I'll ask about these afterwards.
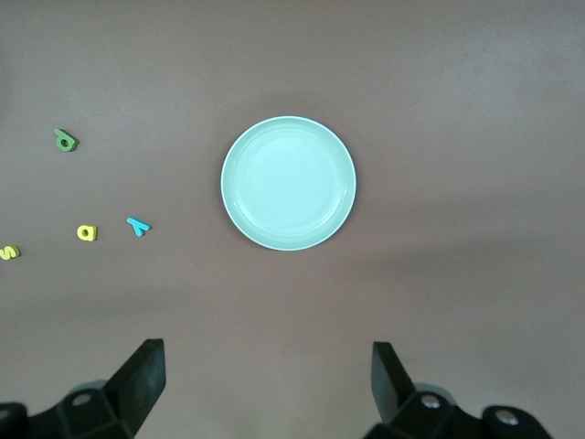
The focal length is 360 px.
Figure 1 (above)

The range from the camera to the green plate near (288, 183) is 53.8 cm.
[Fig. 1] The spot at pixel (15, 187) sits 54.0 cm from the camera.
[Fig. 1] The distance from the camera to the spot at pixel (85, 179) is 53.9 cm.
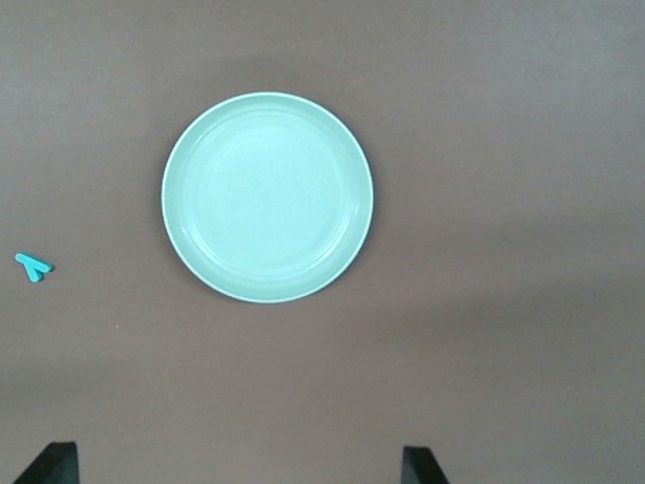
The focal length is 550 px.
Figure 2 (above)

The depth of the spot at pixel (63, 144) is 51.3 cm.
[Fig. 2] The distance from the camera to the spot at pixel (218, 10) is 50.5 cm.
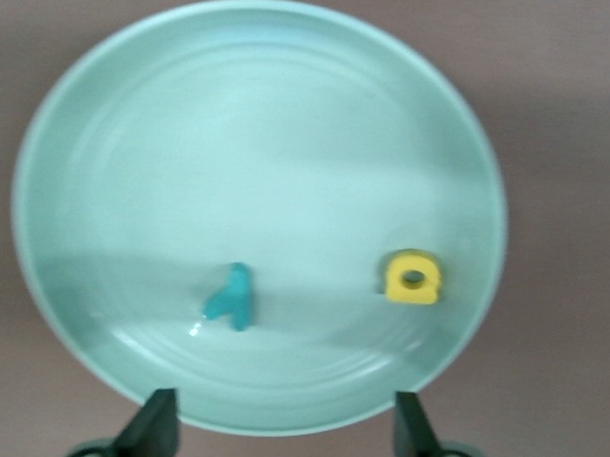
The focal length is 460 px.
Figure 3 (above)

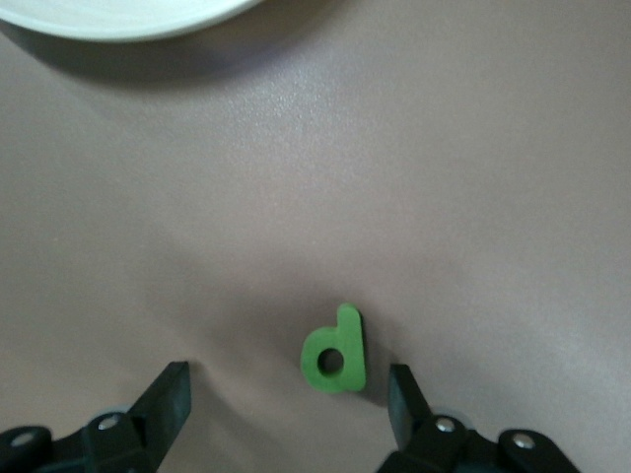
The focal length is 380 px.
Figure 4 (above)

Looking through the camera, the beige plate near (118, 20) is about 13.5 cm away.
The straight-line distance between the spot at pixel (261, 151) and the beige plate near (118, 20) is 6.8 cm.
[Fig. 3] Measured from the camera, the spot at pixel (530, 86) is 18.5 cm away.
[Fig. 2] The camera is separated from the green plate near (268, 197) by 53.5 cm.
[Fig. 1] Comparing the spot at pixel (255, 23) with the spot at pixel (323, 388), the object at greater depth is the spot at pixel (323, 388).
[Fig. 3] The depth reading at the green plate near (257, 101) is 18.2 cm.
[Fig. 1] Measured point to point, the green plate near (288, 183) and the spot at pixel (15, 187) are 42.2 cm apart.
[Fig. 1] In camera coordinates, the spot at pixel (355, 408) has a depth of 62.6 cm.
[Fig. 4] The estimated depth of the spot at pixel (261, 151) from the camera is 15.0 cm.
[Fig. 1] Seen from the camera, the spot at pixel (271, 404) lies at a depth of 62.4 cm.
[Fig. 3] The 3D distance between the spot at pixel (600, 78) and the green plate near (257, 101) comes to 14.0 cm.
